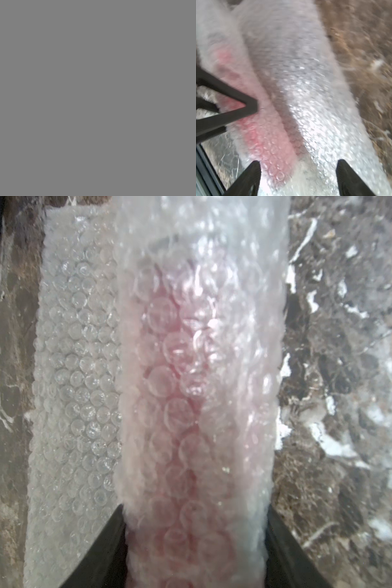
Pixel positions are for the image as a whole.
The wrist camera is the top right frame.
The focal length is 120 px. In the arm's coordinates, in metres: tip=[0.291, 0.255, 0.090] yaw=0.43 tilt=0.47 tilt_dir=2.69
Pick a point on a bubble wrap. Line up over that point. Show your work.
Bubble wrap: at (303, 85)
Spot straight below the gripper: (316, 130)
Offset right in the image: about -0.019 m
Offset up in the image: about 0.059 m
Image right, in the arm's axes = (cos(yaw), sin(yaw)) = (cos(0.43), sin(0.43)) = (0.909, 0.417)
Image up, in the arm's axes = (-sin(yaw), cos(yaw)) = (-0.417, 0.909)
Move = offset right * image right + offset up * image up = -0.019 * (0.909, 0.417) + 0.059 * (-0.417, 0.909) = (-0.042, 0.046) m
Goal = tip + move = (0.291, 0.255) + (-0.042, 0.046) = (0.249, 0.301) m
Distance to move = sqrt((-0.042)^2 + 0.046^2) = 0.062 m
Already lined up (within 0.02 m)? 0.062 >= 0.02, so no
